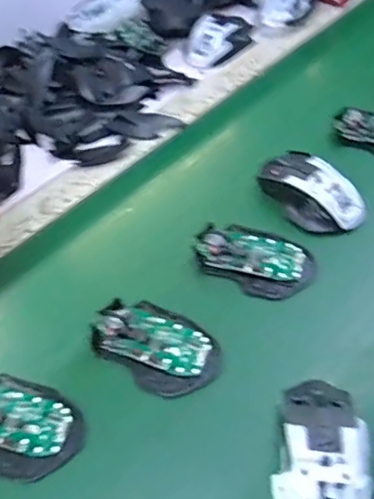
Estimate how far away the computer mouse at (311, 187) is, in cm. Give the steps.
Edge pixels: (276, 156), (351, 231)
Real span ≈ 11.0 cm
Apparent span = sqrt((351 - 276)^2 + (231 - 156)^2) = 106 px
Focal length ≈ 540 px
Depth = focal length * real span / apparent span = 540 * 11.0 / 106 = 56.0 cm
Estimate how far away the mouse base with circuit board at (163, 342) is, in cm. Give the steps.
Edge pixels: (103, 307), (207, 384)
Real span ≈ 11.5 cm
Apparent span = sqrt((207 - 103)^2 + (384 - 307)^2) = 129 px
Depth = focal length * real span / apparent span = 540 * 11.5 / 129 = 48.1 cm
